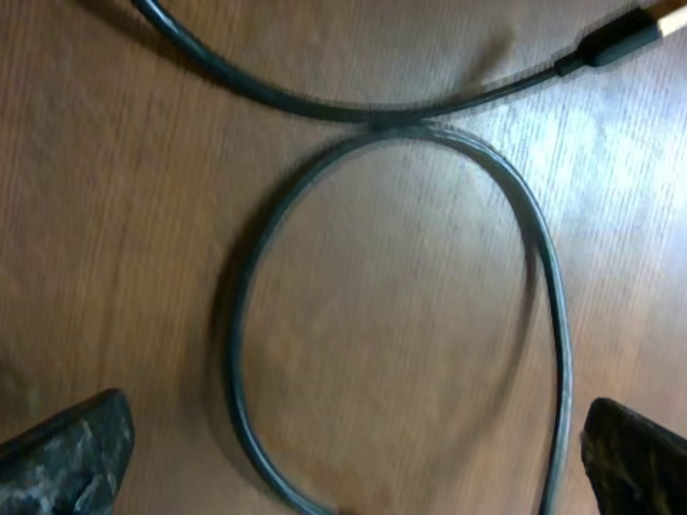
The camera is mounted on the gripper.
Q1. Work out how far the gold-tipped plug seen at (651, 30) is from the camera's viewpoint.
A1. about 5.4in

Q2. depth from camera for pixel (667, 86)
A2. about 7.2in

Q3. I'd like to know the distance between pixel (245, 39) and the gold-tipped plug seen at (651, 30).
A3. about 4.9in

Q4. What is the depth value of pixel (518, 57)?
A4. about 6.5in

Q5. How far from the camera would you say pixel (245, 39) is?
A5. about 5.6in

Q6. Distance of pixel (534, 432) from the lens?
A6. about 7.6in

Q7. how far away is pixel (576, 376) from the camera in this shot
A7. about 7.6in

